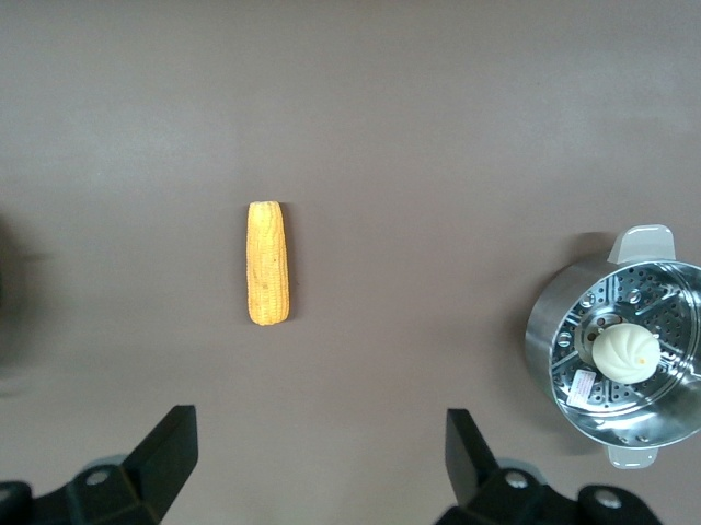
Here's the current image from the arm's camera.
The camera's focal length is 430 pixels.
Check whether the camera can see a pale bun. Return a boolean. true
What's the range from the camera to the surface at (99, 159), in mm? around 532 mm
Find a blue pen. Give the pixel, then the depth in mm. no blue pen in view
